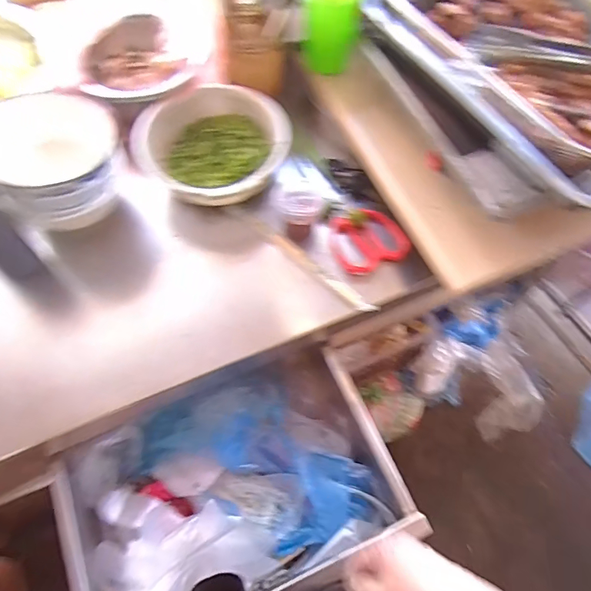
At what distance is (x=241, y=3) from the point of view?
2.049ft

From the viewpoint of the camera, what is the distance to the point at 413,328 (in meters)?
1.005

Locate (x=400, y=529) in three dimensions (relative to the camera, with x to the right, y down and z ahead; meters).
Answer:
(0.120, 0.266, 0.502)

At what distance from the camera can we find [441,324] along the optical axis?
104.3 cm

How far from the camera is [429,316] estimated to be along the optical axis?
3.370 feet

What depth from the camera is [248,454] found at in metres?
0.602

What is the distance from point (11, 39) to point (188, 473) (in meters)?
0.682

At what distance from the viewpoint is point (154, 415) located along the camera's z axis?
59.4 cm

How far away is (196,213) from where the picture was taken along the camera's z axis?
63.2 cm

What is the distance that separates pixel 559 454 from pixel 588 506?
0.449 feet

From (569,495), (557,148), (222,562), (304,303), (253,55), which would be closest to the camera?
(557,148)

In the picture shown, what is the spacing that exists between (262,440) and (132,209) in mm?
376

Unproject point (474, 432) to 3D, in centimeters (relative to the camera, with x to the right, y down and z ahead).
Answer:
(52.2, 40.1, 128.6)

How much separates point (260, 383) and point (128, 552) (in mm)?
254

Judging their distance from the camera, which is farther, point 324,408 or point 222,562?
point 324,408

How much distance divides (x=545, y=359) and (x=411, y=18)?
114.3cm

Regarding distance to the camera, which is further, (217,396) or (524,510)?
(524,510)

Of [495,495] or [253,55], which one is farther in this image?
[495,495]

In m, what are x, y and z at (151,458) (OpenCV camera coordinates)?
(-0.196, 0.221, 0.597)

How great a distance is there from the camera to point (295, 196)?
554 mm

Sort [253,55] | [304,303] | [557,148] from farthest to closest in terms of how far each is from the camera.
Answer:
[304,303]
[253,55]
[557,148]

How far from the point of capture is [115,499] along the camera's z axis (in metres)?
0.548

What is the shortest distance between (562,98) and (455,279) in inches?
9.78
